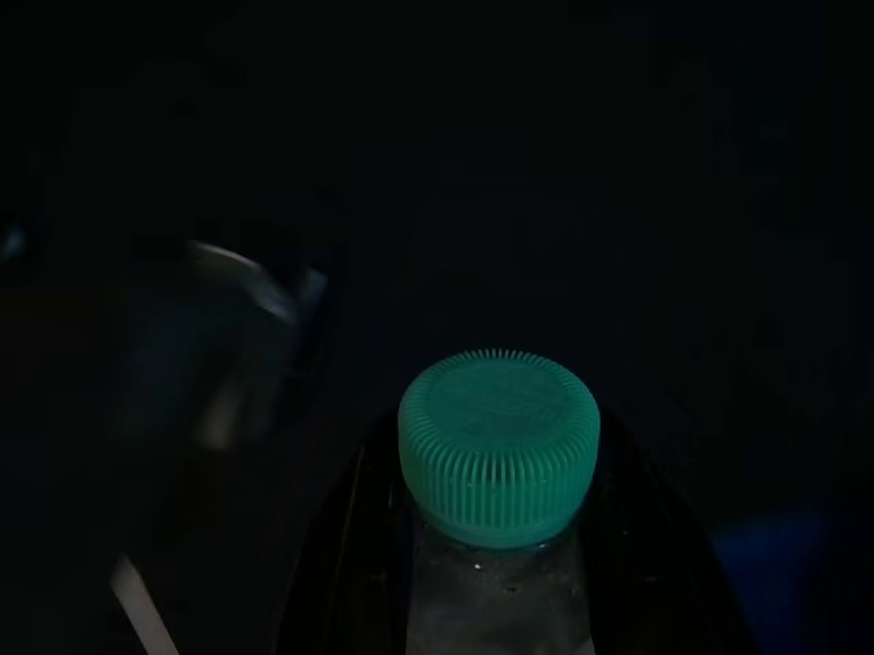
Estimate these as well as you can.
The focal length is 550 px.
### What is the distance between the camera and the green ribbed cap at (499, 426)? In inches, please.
2.8 inches.

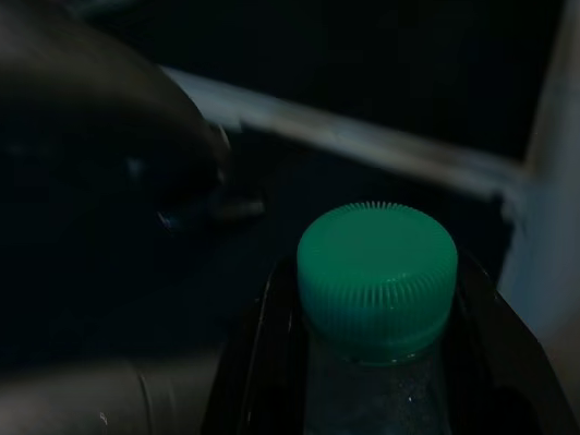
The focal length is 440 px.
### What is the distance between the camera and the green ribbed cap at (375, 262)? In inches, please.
2.8 inches.

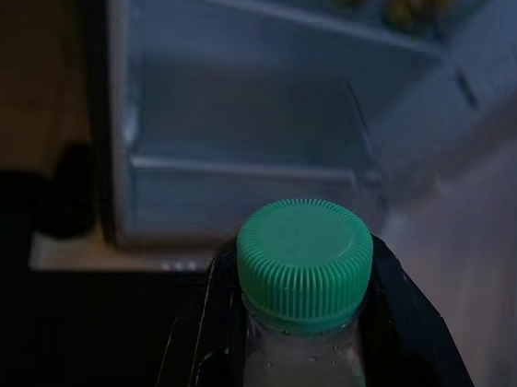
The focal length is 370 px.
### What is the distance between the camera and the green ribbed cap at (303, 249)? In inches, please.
2.8 inches.

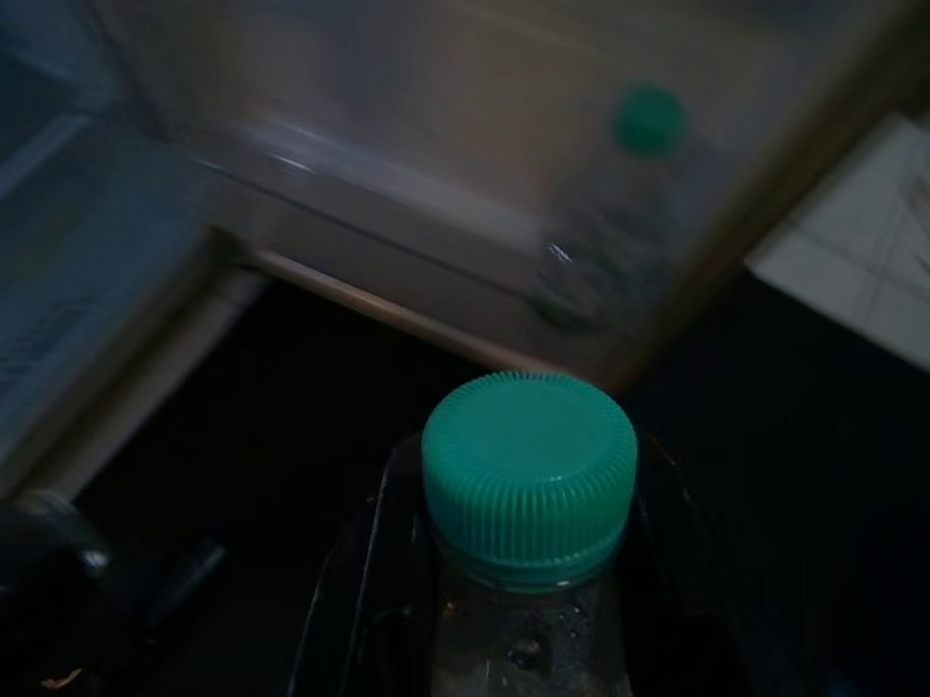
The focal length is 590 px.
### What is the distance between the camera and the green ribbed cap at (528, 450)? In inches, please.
2.7 inches.

